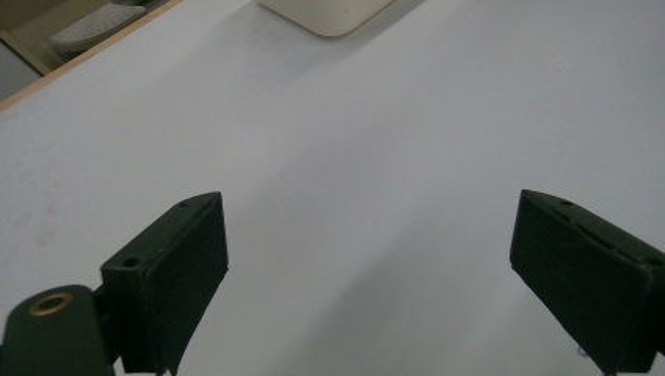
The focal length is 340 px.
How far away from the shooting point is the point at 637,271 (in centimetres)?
6.1

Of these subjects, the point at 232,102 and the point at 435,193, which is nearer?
the point at 435,193

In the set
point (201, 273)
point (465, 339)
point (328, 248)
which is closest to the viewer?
point (201, 273)

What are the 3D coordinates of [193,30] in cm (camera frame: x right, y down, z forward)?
(-12.9, -14.6, 31.3)

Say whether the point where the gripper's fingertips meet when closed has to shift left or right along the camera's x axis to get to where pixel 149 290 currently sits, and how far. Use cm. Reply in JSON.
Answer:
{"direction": "left", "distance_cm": 4.3}

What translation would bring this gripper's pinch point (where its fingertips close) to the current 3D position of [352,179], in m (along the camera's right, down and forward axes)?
(0.001, -0.012, 0.076)

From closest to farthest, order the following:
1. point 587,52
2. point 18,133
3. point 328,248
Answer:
point 328,248 → point 587,52 → point 18,133

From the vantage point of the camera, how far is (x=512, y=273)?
0.146 meters

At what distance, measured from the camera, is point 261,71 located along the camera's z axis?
258mm

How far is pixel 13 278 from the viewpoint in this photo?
20.3cm

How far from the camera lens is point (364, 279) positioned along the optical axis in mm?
158

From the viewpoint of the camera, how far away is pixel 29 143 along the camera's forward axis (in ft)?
0.899

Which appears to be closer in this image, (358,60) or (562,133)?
(562,133)

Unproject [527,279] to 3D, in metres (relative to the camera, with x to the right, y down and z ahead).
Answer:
(0.053, 0.025, 0.091)

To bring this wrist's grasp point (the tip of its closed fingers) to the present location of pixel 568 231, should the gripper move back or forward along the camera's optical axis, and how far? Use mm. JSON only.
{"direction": "back", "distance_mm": 38}

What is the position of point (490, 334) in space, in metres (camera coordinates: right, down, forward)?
(0.063, 0.059, 0.136)

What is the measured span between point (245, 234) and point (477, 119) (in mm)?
145

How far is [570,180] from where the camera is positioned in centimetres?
16.2

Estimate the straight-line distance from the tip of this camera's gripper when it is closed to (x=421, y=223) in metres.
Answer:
0.064

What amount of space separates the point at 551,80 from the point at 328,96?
0.438ft

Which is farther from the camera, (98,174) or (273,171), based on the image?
(98,174)

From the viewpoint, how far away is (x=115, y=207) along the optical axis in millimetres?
216

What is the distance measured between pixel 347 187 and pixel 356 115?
0.175 ft

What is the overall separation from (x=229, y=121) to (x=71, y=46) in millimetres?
1655

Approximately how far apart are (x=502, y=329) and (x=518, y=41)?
180 millimetres

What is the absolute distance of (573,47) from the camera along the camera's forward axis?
0.205 metres

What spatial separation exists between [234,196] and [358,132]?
0.083m
